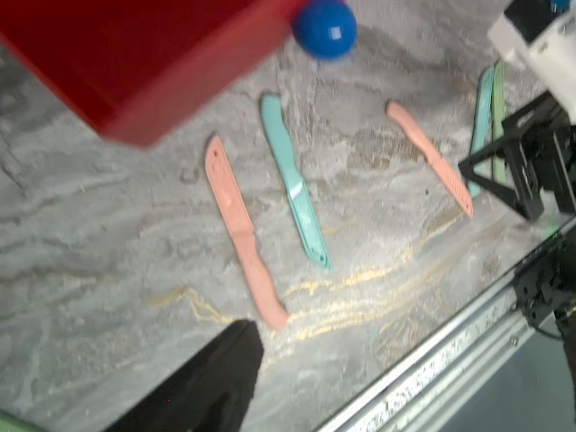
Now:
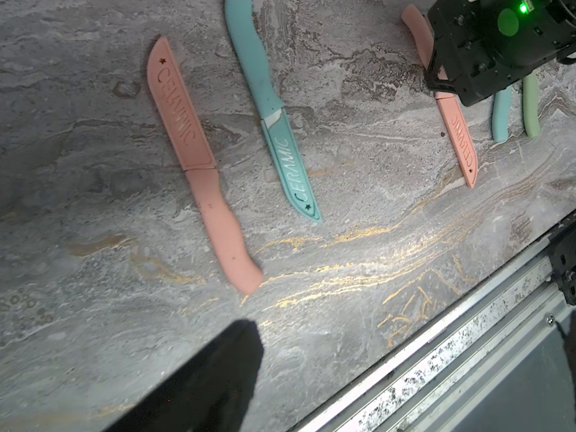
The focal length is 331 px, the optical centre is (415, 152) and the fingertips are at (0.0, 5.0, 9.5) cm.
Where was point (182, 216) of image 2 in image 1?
[228, 271]
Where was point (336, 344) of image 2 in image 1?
[342, 367]
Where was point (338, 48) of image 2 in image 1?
[345, 130]
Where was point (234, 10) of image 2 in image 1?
[268, 109]
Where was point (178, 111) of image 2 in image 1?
[227, 191]
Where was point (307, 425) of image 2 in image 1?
out of view
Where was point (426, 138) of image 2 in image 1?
[413, 197]
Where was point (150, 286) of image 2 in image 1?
[204, 326]
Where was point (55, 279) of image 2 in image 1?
[138, 324]
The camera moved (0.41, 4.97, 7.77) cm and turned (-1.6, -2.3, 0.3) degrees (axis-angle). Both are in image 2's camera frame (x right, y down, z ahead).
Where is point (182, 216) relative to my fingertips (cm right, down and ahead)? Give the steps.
Same point in image 1: (228, 271)
Lens distortion: small
With the camera's turn undone = (228, 271) rotated by (1.6, 2.3, -0.3) degrees = (247, 259)
Disparity in x = 247 − 182 = 65 px
Pixels from centre = 247 − 415 = -168 px
Depth = (focal length × move right − pixels from centre × move ahead) / disparity = (331 × 0.41 − (-168) × 7.77) / 65 = (135.71 − (-1305.36)) / 65 = 1441.07 / 65 = 22.2 cm
Right of the camera ≈ -15.6 cm
Down from the camera ≈ 4.0 cm
Offset = (right, down, depth) − fingertips = (-15.6, 4.0, 22.2) − (0.0, 5.0, 9.5) = (-15.6, -1.0, 12.7) cm
Between the fingers? no
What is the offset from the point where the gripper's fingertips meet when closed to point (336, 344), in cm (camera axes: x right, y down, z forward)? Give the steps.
Same point in image 1: (342, 367)
Lens distortion: small
With the camera's turn undone = (342, 367) rotated by (1.6, 2.3, -0.3) degrees = (358, 353)
Disparity in x = 358 − 336 = 22 px
Pixels from centre = 358 − 415 = -57 px
Depth = (focal length × move right − pixels from centre × move ahead) / disparity = (331 × 0.41 − (-57) × 7.77) / 22 = (135.71 − (-442.89)) / 22 = 578.6 / 22 = 26.3 cm
Right of the camera ≈ -6.3 cm
Down from the camera ≈ 14.3 cm
Offset = (right, down, depth) − fingertips = (-6.3, 14.3, 26.3) − (0.0, 5.0, 9.5) = (-6.3, 9.3, 16.8) cm
Between the fingers? no
